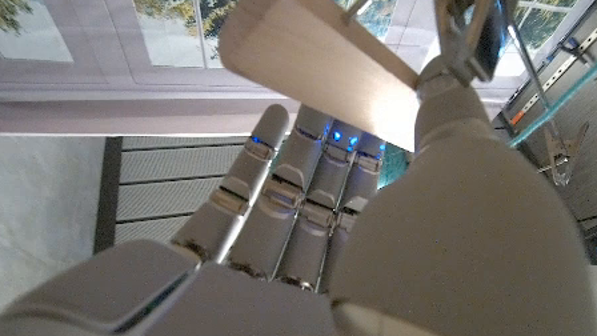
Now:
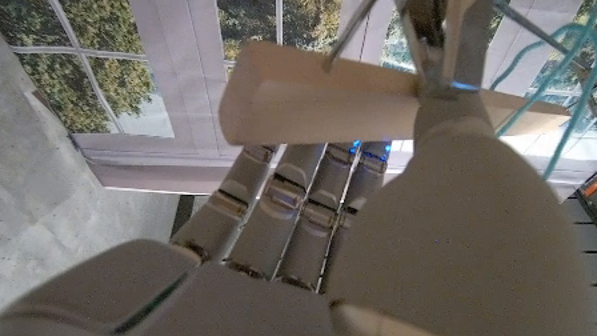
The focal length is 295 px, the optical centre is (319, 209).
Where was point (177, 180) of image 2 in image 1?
[90, 119]
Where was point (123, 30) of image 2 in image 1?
out of view
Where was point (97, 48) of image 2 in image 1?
out of view
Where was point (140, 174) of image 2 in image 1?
[39, 112]
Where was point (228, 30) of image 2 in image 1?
out of view
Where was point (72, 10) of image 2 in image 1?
out of view
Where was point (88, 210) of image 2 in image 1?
out of view
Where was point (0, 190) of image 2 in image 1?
out of view
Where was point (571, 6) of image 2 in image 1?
out of view
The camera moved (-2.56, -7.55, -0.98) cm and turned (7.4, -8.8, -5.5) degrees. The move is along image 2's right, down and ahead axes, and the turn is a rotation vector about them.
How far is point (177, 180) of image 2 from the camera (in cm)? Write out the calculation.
In image 1: (90, 119)
Lens distortion: small, but non-square pixels can throw off triangulation
Estimated depth ≈ 81.8 cm
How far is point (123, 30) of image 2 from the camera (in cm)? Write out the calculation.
In image 1: out of view, so can't triangulate
Estimated depth ≈ 53.3 cm
